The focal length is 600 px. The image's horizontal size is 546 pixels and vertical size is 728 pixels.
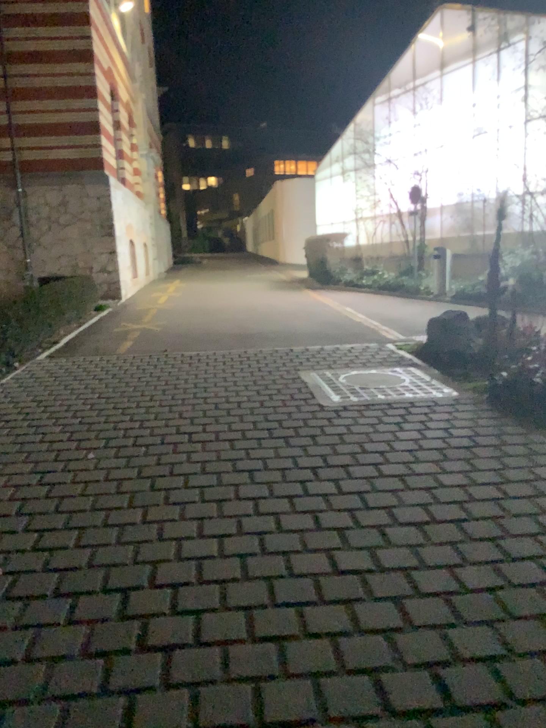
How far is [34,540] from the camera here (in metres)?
2.93

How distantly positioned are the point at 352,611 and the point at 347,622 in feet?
0.25

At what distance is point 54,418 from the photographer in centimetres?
490

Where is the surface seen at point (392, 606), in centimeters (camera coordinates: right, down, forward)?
(47, 98, 235)

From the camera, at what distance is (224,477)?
11.9ft

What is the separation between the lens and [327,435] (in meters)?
4.35

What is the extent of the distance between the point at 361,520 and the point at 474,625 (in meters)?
0.91

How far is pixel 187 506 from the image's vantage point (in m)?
3.25

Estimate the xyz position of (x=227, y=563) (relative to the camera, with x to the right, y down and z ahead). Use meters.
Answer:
(-0.20, 0.93, 2.68)

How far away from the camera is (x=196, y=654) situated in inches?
82.2

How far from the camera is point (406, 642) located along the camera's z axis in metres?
2.13

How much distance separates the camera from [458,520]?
119 inches

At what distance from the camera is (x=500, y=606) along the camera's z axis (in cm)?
234

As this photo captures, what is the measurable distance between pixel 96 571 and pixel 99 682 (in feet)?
2.31

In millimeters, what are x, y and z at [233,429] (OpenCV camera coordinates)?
(-293, 557, 4523)

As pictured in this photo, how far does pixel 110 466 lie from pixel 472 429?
2583mm

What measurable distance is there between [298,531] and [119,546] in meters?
0.87
